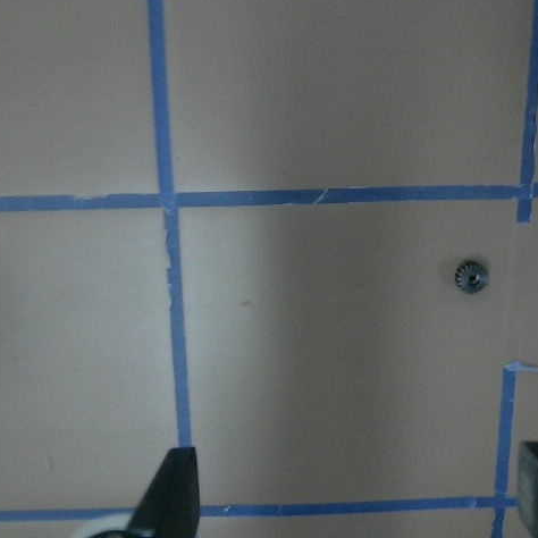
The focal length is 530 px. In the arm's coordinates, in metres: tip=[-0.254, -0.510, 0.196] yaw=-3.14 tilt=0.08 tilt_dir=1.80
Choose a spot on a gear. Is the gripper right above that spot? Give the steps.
Gear: at (472, 276)
Spot straight below the gripper: (327, 292)
Gap right in the picture ≈ 0.101 m
Gap up in the picture ≈ 0.010 m
Picture right, in the arm's axes = (cos(yaw), sin(yaw)) = (cos(-3.14), sin(-3.14)) = (-1.000, -0.002)
Picture up, in the arm's axes = (-sin(yaw), cos(yaw)) = (0.002, -1.000)
Move = gap right · picture right + gap up · picture up = 0.101 · (-1.000, -0.002) + 0.010 · (0.002, -1.000) = (-0.101, -0.010) m
New position = tip + move = (-0.254, -0.510) + (-0.101, -0.010) = (-0.355, -0.520) m
Distance to move = √((-0.101)² + (-0.010)²) = 0.101 m
Lined up (within 0.02 m)? 0.101 ≥ 0.02, so no
